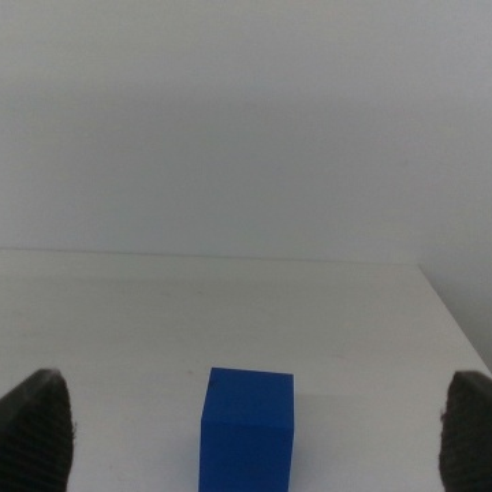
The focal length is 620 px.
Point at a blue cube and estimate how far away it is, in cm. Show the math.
Location: (248, 417)
Endpoints: (201, 429), (292, 433)
Size in pixels = √((292 - 201)² + (433 - 429)²) = 91 px
Physical size ≈ 4.8 cm
Depth = focal length × physical size / size in pixels = 620 × 4.8 / 91 = 32.7 cm
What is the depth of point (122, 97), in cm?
60.3
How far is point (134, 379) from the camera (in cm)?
45.2
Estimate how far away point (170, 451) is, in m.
0.381
